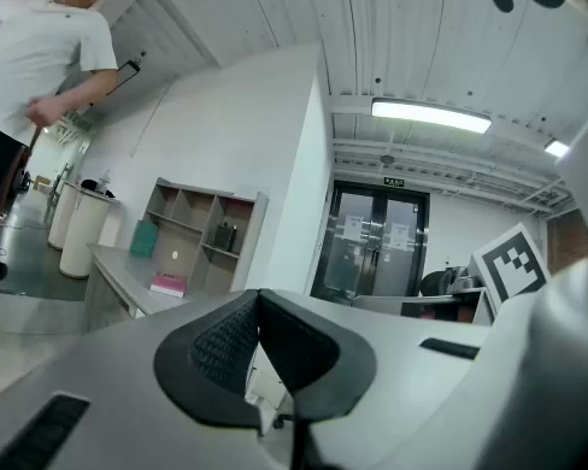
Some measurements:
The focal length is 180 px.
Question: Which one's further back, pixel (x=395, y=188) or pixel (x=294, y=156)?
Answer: Pixel (x=395, y=188).

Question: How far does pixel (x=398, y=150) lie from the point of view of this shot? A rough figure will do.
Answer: About 2.4 m.

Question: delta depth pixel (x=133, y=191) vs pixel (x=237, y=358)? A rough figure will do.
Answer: About 1.2 m.

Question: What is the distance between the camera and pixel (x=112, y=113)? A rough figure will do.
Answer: About 2.0 m.

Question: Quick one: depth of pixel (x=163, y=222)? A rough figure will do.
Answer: About 1.1 m.

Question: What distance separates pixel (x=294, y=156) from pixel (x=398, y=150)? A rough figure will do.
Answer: About 2.3 m.

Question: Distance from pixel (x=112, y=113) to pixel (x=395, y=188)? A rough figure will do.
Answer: About 6.0 m.

